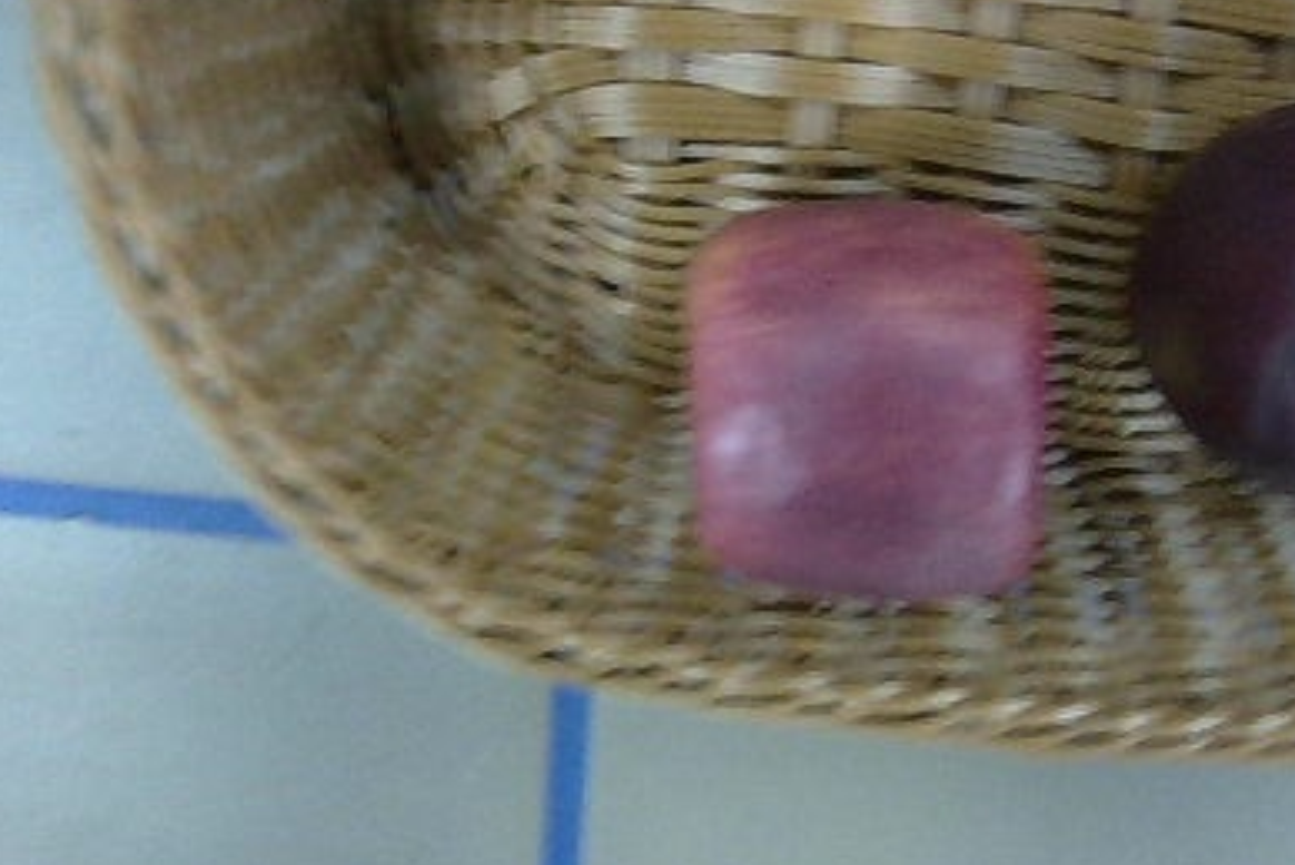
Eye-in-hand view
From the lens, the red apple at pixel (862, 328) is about 26.4 cm away.
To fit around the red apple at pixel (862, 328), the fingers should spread 6.0 cm.
